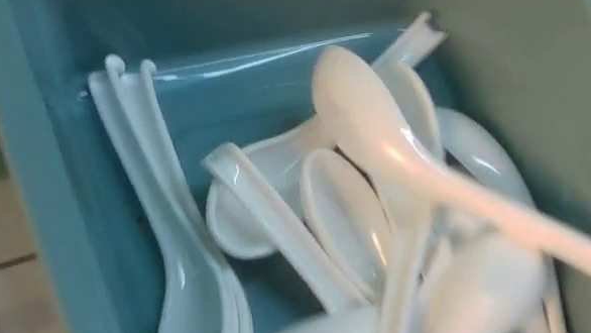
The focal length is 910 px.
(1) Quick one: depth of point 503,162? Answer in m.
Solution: About 0.395 m from the camera.
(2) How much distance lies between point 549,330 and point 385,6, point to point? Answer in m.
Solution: Roughly 0.167 m in a straight line.
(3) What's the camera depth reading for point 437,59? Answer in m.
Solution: About 0.442 m.
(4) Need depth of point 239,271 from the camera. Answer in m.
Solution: Its depth is about 0.372 m.
